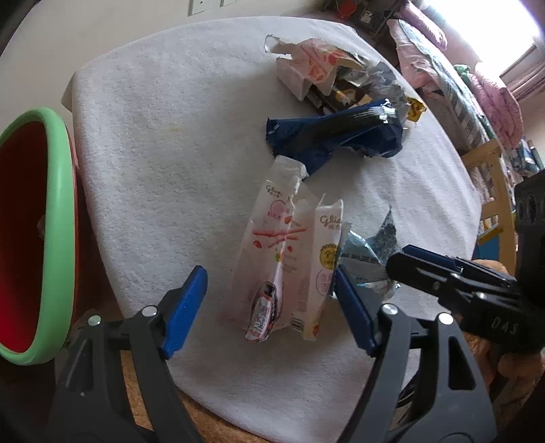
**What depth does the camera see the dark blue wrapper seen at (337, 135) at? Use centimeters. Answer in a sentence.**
The camera is separated from the dark blue wrapper seen at (337, 135) by 14.4 centimeters.

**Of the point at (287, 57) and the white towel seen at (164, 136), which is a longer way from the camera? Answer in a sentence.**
Between the point at (287, 57) and the white towel seen at (164, 136), the greater distance from the camera belongs to the point at (287, 57).

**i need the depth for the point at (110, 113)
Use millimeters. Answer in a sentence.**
Relative to the camera, the point at (110, 113) sits at a depth of 132 millimeters.

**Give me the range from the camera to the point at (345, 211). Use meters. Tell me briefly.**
The point at (345, 211) sits 0.169 meters from the camera.

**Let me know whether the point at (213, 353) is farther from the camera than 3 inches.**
Yes.

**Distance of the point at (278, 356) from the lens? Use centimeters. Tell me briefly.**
The point at (278, 356) is at a depth of 12.4 centimeters.

